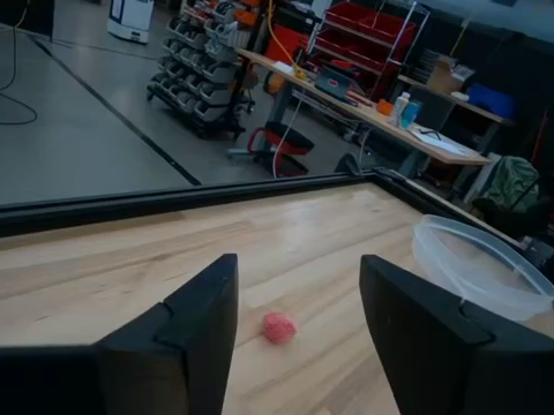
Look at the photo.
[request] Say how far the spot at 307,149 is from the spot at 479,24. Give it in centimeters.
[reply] The vector from the spot at 307,149 to the spot at 479,24 has a length of 247.9 centimeters.
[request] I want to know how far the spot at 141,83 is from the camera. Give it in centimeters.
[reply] Relative to the camera, the spot at 141,83 sits at a depth of 397.4 centimeters.
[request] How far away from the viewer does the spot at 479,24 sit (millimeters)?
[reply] From the viewpoint of this photo, the spot at 479,24 is 3870 millimeters away.
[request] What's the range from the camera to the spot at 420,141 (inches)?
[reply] From the lens, the spot at 420,141 is about 78.5 inches away.
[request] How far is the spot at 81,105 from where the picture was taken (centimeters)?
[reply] The distance between the lens and the spot at 81,105 is 289.1 centimeters.
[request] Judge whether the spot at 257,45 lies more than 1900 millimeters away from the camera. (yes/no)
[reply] Yes
